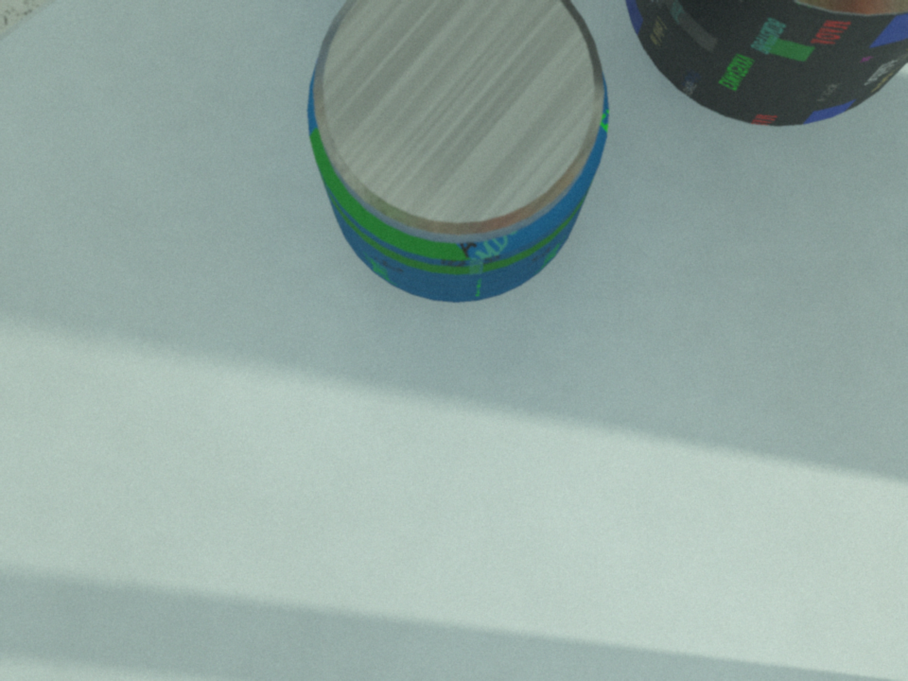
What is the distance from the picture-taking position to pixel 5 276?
47.2 centimetres

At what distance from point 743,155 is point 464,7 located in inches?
4.68

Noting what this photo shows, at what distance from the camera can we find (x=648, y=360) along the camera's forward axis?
47.0 centimetres

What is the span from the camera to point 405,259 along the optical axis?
0.41 metres

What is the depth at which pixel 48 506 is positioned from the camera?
467 mm

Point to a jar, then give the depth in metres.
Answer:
(457, 137), 0.377 metres

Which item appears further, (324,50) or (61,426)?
(61,426)

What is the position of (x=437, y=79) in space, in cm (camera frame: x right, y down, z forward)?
(-0.3, -5.0, 37.8)

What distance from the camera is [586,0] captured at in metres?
0.48

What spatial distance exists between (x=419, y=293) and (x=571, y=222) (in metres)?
0.05

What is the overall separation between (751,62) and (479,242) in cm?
7.6

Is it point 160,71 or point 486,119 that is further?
point 160,71

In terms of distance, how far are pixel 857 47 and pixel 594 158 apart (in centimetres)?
5.7

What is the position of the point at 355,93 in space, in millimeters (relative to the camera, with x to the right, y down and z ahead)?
(-19, -47, 377)

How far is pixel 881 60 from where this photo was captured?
0.41 m

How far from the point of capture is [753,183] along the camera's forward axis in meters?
0.47

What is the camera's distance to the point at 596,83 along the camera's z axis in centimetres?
37.8
